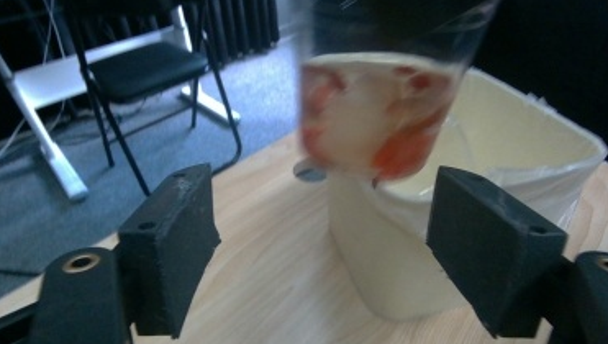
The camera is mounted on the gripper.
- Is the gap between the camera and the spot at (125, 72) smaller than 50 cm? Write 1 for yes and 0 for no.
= 0
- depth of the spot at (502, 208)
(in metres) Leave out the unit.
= 0.077
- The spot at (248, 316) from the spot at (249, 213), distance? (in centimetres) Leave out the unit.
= 12.7
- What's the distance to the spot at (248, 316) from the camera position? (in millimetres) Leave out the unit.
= 302
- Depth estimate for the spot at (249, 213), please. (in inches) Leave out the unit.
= 15.8
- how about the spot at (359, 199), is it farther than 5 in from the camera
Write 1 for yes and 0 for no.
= 1
